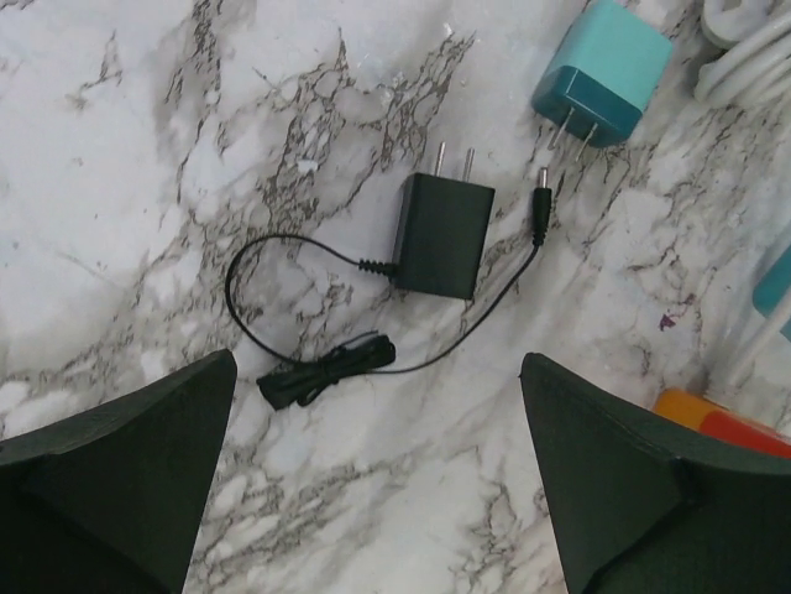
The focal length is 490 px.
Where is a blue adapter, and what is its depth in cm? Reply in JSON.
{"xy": [600, 81], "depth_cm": 19.7}
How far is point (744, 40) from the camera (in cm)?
19.7
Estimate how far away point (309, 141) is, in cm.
21.0
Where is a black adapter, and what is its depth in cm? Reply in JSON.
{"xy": [443, 223], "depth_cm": 19.9}
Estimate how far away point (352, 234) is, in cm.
22.0
